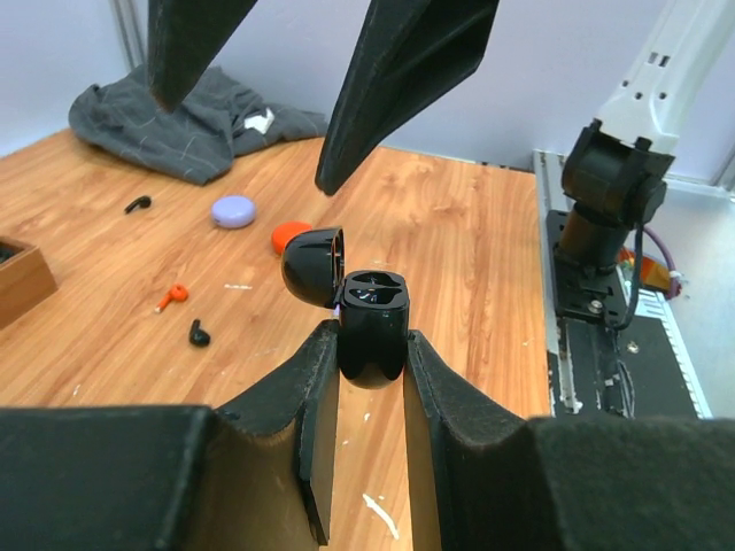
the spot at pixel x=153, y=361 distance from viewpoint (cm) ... 35.9
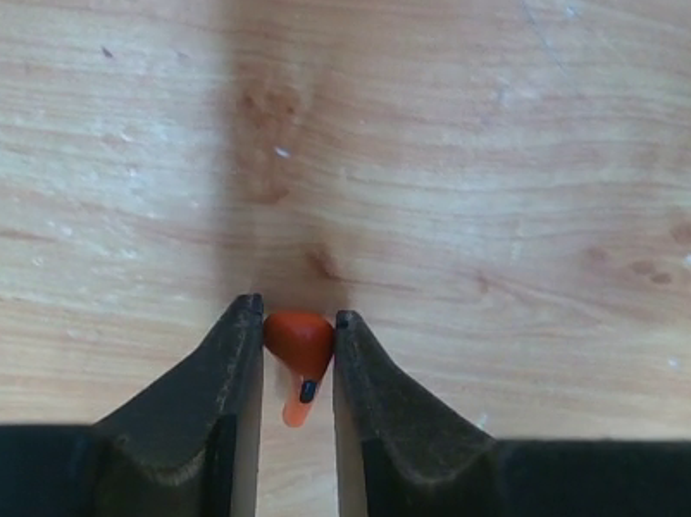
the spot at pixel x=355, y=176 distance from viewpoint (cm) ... 13.8
